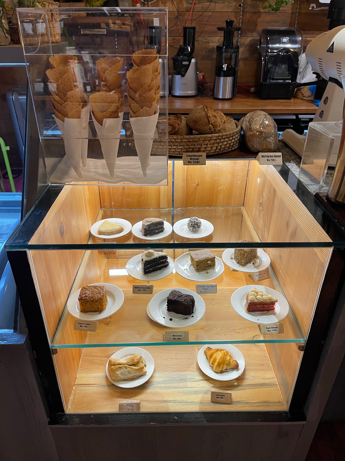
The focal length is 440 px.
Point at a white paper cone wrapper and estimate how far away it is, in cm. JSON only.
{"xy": [144, 137], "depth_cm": 103.0}
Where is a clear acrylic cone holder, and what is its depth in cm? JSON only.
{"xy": [84, 133], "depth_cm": 103.8}
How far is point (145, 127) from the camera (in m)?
1.017
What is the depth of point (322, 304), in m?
1.096
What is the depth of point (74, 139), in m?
1.037
